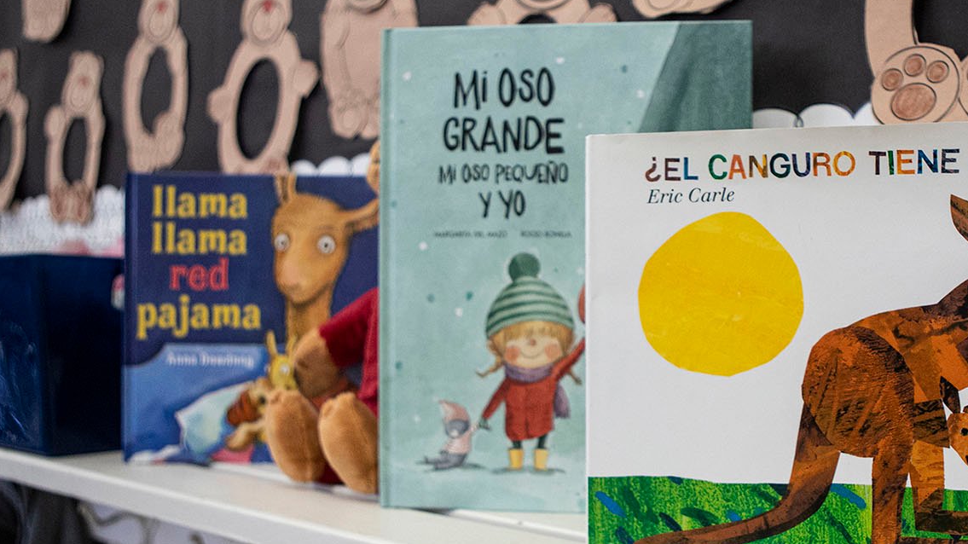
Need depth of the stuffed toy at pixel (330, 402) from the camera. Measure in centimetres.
79.1
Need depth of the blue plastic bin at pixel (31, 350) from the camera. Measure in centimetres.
98.7
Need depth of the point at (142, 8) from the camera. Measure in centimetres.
131.7
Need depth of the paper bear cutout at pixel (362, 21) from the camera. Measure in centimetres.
105.8
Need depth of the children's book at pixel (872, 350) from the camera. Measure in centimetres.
58.6
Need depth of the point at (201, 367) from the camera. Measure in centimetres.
91.7
